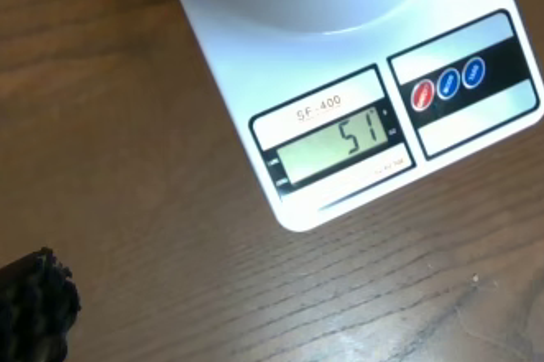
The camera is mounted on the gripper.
The horizontal offset in the image from the tool tip to the display seen at (352,135) is 14 mm right.
I need to move sideways to line up with the scale seen at (372,96), and the move is 23 mm right.
Measured from the camera, the display seen at (352,135) is 260 mm away.
Along the tool axis, the scale seen at (372,96) sits beyond the tool tip by 164 mm.
